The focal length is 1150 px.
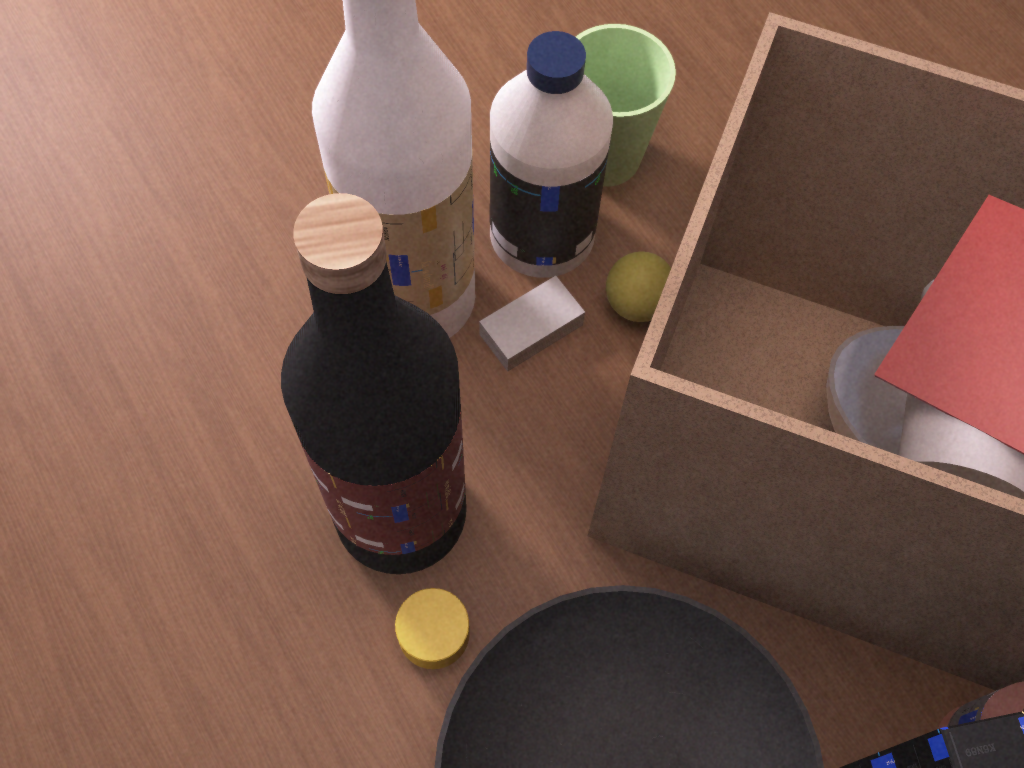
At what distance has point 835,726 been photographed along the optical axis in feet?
2.024

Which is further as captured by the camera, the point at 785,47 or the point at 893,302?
the point at 893,302

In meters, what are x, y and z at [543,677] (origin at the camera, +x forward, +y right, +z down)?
(0.611, 0.017, 0.156)

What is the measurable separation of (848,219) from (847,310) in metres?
0.093

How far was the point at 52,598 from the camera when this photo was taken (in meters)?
0.638

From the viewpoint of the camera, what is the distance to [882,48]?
0.528m

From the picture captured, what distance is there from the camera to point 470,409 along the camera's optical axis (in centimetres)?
68.9

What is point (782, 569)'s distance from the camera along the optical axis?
0.586 meters

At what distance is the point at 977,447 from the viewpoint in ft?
1.671

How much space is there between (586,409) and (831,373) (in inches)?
5.76

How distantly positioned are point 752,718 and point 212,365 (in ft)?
1.218

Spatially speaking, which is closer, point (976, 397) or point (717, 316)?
point (976, 397)

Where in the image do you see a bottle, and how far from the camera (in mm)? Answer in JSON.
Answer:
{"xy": [374, 396], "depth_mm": 455}

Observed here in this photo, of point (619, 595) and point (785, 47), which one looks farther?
point (619, 595)

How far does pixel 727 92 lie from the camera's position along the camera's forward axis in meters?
0.790

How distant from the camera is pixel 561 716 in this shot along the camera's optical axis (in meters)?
0.612

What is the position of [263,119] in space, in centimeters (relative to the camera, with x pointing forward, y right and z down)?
(77.3, -16.7, -17.8)

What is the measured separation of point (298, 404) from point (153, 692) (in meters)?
0.236

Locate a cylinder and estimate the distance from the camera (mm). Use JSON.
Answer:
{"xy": [432, 628], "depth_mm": 612}
